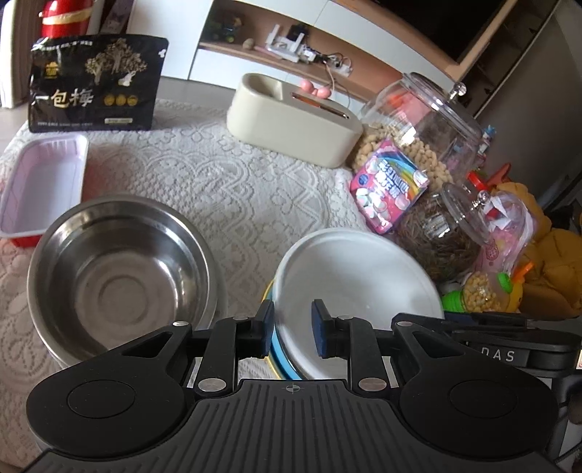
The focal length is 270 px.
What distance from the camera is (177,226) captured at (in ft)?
0.800

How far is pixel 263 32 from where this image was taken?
1417 millimetres

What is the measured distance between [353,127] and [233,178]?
240mm

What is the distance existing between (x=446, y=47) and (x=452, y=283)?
1.995 meters

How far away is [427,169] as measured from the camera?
46.6 cm

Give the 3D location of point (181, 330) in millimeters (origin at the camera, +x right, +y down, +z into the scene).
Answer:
(-39, 32, 87)

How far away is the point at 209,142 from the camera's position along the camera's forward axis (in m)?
0.430

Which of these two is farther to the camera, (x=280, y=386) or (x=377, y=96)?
(x=377, y=96)

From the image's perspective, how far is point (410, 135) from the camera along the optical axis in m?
0.476

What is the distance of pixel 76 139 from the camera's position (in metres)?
0.275

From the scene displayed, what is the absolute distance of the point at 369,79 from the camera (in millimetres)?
1831

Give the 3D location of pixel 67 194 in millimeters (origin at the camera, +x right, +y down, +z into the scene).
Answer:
(-289, -58, 258)

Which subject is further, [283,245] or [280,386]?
[283,245]

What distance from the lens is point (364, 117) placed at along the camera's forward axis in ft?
1.652

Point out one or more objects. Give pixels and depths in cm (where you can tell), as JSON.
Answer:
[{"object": "white bowl", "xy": [358, 280], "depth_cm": 18.0}, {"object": "black snack bag", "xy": [95, 84], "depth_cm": 27.5}, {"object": "pink tray", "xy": [40, 182]}, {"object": "steel bowl", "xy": [116, 277], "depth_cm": 23.3}, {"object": "candy packet", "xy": [389, 186], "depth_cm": 46.0}, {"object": "beige box", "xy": [291, 120], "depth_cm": 42.9}]

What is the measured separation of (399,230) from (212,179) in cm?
32.4

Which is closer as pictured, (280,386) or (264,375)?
(280,386)

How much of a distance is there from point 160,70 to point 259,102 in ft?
0.566
